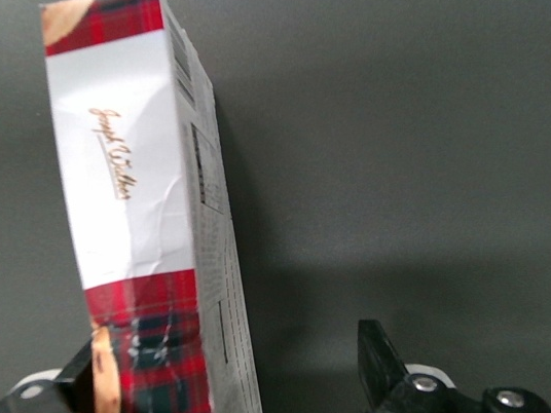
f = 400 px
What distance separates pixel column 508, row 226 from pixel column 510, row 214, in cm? 0.5
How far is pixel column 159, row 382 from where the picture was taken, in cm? 9.7
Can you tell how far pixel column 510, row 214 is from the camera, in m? 0.174
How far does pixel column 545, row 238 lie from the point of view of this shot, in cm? 17.1
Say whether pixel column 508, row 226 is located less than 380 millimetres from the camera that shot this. Yes
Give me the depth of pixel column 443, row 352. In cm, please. 17.4
